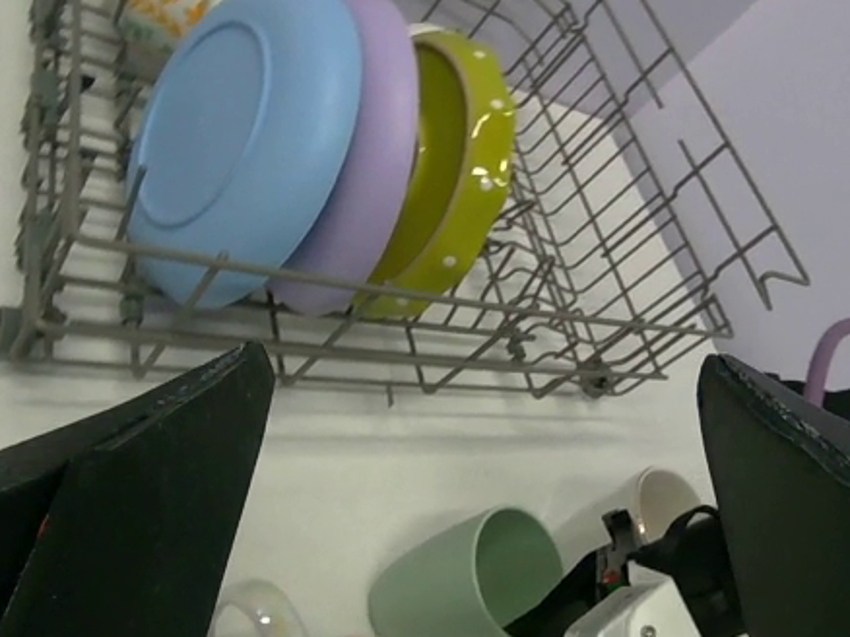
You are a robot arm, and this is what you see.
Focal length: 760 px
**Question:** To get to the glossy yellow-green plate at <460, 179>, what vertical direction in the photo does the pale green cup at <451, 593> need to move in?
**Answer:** up

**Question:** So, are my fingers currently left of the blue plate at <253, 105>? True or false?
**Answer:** false

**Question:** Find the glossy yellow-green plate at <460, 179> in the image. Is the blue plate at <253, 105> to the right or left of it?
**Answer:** left

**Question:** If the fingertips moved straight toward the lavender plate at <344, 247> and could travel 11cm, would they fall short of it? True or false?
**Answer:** true

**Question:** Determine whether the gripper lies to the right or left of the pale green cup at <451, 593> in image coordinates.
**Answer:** right

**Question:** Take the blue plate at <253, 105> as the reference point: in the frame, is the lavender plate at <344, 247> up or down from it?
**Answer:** down

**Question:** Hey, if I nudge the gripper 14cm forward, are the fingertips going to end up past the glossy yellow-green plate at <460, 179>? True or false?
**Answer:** false

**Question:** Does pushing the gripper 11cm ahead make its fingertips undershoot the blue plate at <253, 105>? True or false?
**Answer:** true

